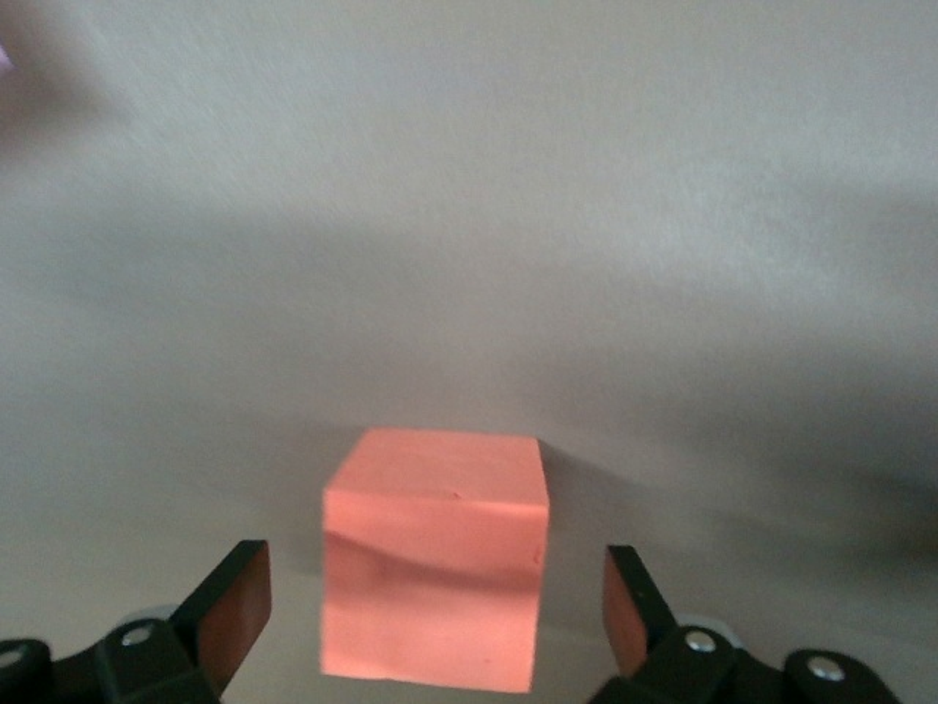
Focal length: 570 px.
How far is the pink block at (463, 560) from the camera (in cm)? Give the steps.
Actual size ~ 5.8 cm
Edge pixels: (326, 551), (543, 566)
Size in the image = sqrt((543 - 326)**2 + (566 - 551)**2) = 218 px
Distance from the camera = focal length * actual size / size in the image = 570 * 5.8 / 218 = 15.2 cm
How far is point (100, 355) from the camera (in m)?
0.209
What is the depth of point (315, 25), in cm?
18.4
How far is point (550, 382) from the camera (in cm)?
20.3
